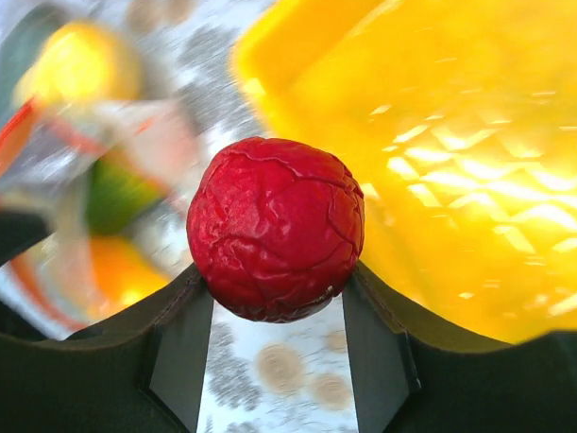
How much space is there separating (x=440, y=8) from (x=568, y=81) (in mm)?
86

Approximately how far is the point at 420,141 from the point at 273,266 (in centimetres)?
17.3

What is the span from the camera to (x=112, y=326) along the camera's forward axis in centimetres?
7.9

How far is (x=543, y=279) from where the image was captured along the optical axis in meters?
0.213

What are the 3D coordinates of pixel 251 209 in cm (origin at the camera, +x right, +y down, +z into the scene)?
(-1.0, -0.2, 10.5)

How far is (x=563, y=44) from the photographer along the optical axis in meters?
0.208

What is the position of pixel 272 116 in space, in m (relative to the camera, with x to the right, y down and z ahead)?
(-0.009, -0.057, 0.213)

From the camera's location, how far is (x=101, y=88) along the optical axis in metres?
0.261

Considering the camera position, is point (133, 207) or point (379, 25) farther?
point (133, 207)

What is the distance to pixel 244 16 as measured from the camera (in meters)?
0.288

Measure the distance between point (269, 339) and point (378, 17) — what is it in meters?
0.243

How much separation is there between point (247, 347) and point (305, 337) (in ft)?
0.167

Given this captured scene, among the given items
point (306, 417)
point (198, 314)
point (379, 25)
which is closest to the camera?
point (198, 314)

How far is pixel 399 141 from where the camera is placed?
0.243 meters

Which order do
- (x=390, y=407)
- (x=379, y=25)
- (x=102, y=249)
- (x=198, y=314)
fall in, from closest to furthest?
(x=390, y=407)
(x=198, y=314)
(x=379, y=25)
(x=102, y=249)

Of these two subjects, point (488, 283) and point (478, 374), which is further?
point (488, 283)

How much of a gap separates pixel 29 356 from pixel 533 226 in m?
0.244

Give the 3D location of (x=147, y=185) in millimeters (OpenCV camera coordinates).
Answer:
(-104, -23, 273)

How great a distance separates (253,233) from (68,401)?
0.060 meters

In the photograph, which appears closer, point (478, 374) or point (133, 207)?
point (478, 374)

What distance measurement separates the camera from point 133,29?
1.091 ft

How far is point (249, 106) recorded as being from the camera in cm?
28.8

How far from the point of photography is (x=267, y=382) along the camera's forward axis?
288mm
